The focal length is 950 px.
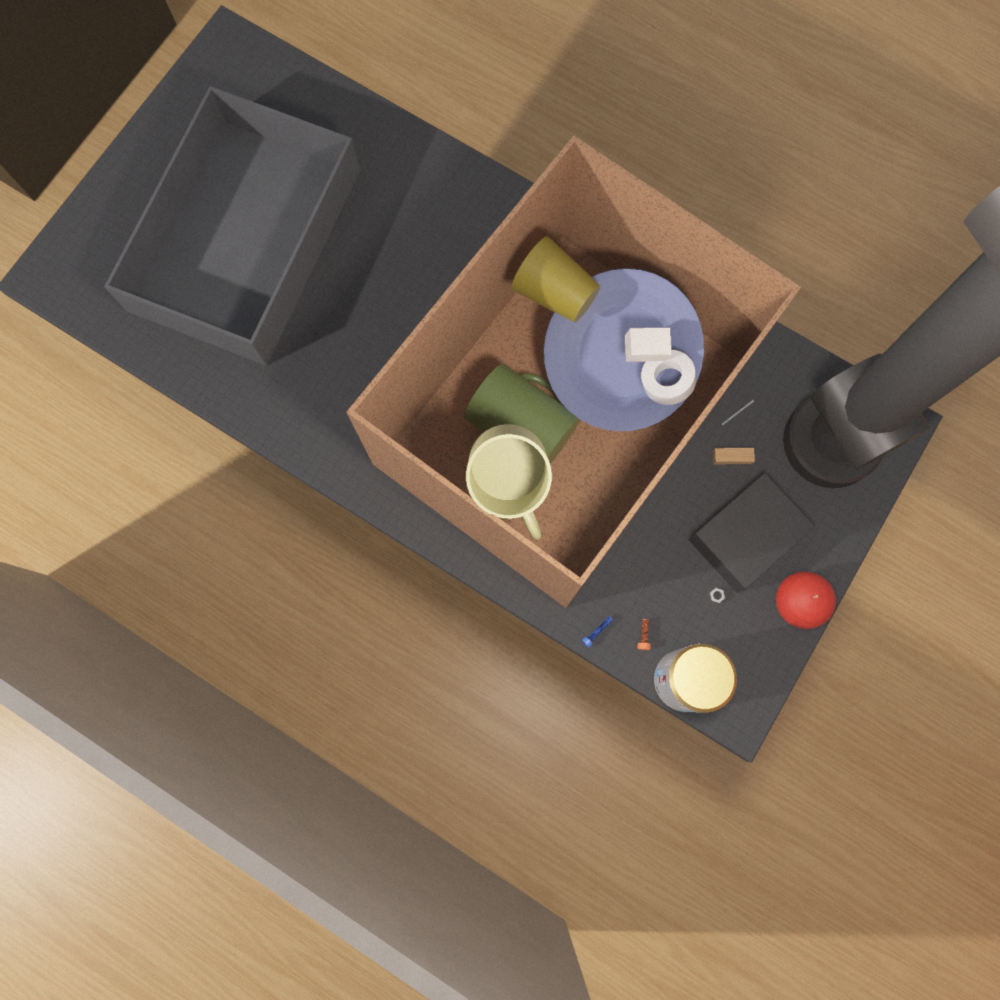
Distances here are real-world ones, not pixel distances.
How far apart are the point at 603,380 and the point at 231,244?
53.0 centimetres

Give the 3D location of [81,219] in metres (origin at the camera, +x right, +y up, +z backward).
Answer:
(-0.558, 0.374, -1.267)

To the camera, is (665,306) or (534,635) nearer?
(665,306)

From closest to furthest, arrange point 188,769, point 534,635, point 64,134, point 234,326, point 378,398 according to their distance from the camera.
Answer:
point 378,398 < point 188,769 < point 234,326 < point 534,635 < point 64,134

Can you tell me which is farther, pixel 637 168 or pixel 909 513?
pixel 637 168

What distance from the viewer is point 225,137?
1290 mm

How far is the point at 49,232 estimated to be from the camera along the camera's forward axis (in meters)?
1.262

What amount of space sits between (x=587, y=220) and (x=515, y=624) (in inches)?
33.39

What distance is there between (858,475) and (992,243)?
0.552m

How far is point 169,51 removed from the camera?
2.048 m

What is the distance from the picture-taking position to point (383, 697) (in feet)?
5.782

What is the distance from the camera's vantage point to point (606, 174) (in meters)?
1.064

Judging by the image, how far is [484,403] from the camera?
3.707 ft

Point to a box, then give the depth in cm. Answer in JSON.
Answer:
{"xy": [751, 533], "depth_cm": 113.5}

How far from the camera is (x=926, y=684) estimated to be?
5.813ft

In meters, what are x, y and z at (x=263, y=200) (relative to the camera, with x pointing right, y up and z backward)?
(-0.316, 0.400, -1.270)

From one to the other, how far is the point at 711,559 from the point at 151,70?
5.467 feet

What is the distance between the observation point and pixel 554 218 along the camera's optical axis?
3.859 ft

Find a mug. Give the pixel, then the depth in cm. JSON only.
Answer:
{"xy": [522, 408], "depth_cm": 112.3}
